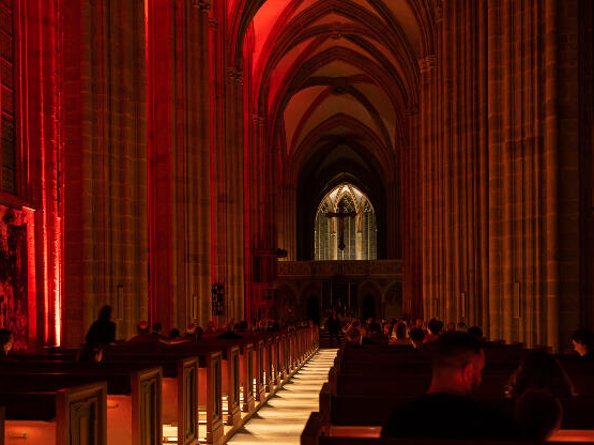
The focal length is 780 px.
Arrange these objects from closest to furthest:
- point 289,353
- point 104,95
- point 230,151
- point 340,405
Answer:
point 340,405
point 104,95
point 289,353
point 230,151

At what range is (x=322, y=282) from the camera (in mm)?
43419

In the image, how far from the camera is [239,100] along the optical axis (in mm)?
27918

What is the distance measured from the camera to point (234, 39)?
2729cm

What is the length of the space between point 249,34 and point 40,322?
22.4 metres

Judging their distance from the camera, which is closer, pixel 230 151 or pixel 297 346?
pixel 297 346

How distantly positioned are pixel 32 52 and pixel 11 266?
3.70 m

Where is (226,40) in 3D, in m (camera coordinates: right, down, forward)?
(-2.39, -6.17, 26.56)

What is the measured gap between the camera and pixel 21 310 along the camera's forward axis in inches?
496

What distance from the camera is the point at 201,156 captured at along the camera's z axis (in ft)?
68.0

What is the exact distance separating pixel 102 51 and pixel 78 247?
347cm

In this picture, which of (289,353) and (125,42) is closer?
(125,42)

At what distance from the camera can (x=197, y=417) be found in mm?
7589

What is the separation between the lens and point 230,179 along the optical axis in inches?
1044

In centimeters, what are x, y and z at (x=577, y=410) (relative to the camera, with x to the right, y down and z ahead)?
(155, 104, 431)

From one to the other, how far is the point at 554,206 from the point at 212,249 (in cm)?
1445

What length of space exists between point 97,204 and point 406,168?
26316mm

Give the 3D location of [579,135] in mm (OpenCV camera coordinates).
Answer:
(4329, -1336, 11946)

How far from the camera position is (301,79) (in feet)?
129

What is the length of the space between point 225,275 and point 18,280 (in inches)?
513

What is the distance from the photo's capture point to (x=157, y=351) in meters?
10.0

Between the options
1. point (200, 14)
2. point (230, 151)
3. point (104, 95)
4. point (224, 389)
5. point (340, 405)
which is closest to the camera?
point (340, 405)

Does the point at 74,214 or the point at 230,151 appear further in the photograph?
the point at 230,151
